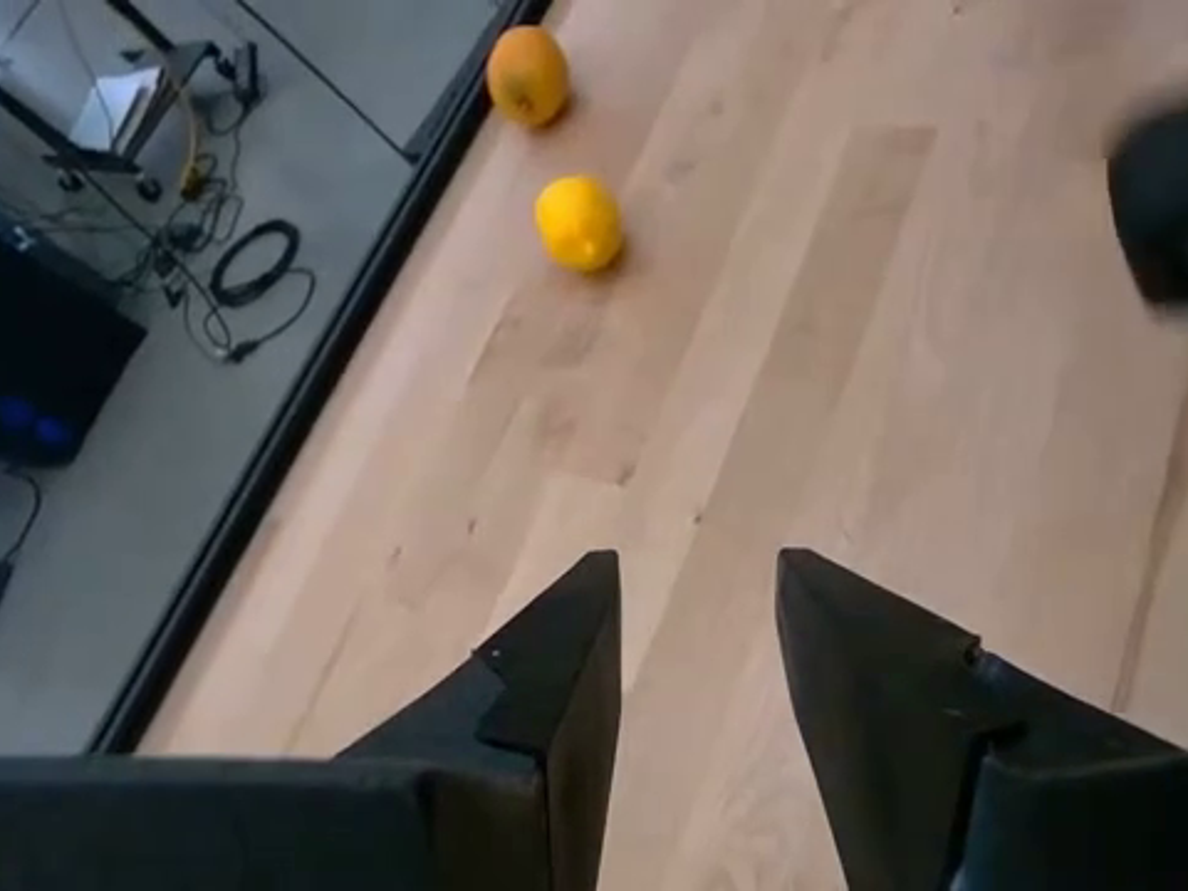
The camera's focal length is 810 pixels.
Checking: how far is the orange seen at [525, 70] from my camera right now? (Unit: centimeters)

56

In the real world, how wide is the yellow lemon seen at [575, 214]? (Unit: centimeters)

5

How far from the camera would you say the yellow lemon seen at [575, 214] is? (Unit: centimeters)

48

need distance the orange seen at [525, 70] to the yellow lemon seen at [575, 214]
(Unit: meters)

0.16

